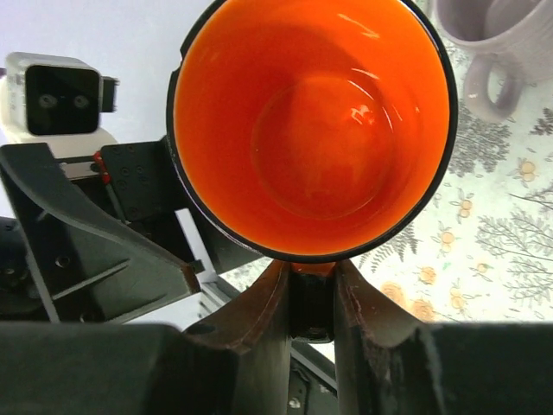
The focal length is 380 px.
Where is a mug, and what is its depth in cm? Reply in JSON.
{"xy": [312, 112], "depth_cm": 15.8}
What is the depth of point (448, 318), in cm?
35.5
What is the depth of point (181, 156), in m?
0.114
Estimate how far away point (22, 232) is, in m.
0.176
